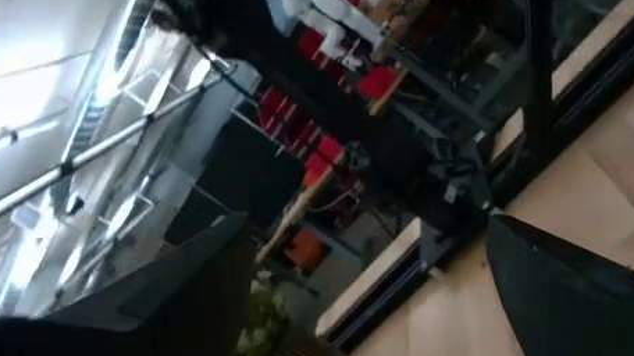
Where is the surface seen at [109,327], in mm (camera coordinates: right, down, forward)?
(-25, 18, 57)

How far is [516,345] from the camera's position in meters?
0.367

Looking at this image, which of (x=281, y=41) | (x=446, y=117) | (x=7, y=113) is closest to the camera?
(x=281, y=41)

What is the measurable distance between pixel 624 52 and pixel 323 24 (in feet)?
7.237

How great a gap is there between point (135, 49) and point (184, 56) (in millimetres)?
516

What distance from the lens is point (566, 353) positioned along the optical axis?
7.8 centimetres

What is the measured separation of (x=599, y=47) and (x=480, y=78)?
216.9 centimetres

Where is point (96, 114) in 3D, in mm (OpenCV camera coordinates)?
(-2221, -644, 4631)

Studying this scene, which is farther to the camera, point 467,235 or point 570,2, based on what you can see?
point 570,2

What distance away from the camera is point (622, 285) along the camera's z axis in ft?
0.224

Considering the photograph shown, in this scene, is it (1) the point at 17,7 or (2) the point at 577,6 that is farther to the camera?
(1) the point at 17,7

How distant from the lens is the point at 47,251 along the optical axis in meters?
5.173

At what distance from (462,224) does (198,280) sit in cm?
50.5

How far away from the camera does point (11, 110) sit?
3.845m

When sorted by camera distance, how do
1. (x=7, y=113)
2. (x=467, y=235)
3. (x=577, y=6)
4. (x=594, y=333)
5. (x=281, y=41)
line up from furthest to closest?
1. (x=7, y=113)
2. (x=577, y=6)
3. (x=467, y=235)
4. (x=281, y=41)
5. (x=594, y=333)

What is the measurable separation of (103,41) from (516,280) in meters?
4.785

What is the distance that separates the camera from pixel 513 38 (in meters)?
2.642

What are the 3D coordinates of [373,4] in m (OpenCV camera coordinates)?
(0.373, -1.141, 2.901)

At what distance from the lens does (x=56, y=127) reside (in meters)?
4.395

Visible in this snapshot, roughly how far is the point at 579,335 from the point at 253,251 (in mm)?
64

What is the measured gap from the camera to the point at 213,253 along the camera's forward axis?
0.081 metres

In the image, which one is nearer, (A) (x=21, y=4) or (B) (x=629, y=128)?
(B) (x=629, y=128)

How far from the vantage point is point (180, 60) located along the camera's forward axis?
493.5 cm
